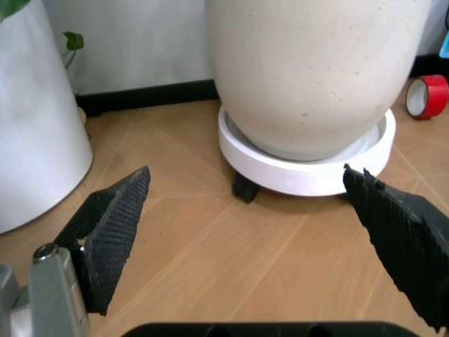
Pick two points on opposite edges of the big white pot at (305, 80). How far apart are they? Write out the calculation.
True size ≈ 33.0 cm
Endpoints: (215, 80), (405, 80)
Size in the image = 405 − 215 = 190 px
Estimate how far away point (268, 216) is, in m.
0.481
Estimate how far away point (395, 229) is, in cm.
8.7
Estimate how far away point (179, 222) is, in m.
0.497
